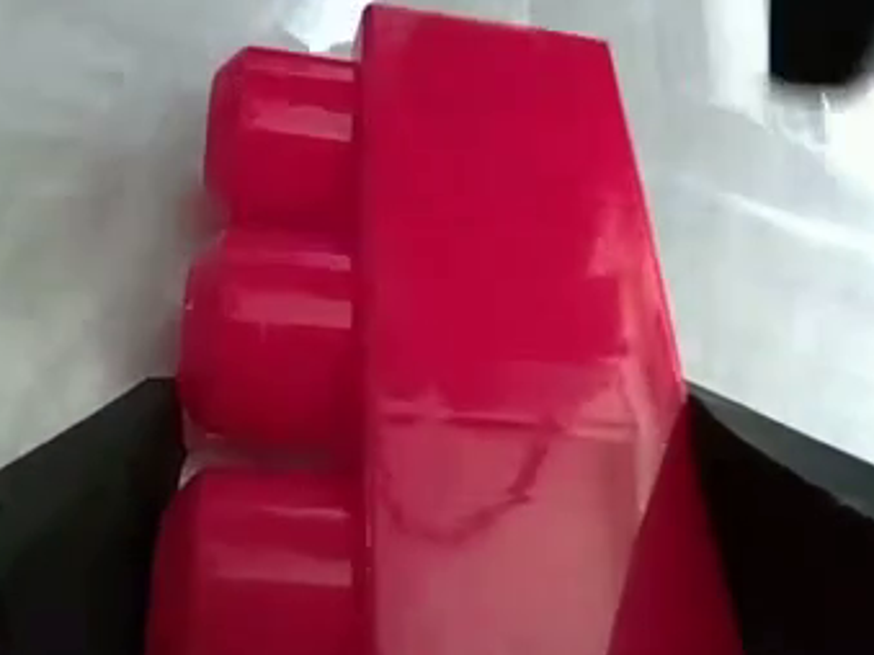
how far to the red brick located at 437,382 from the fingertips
0.019 meters

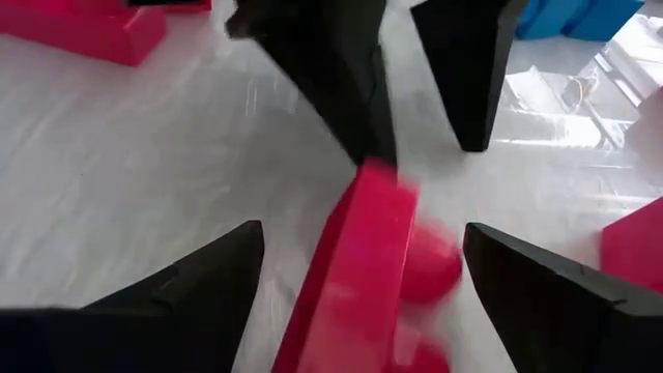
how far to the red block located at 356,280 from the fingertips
0.033 meters

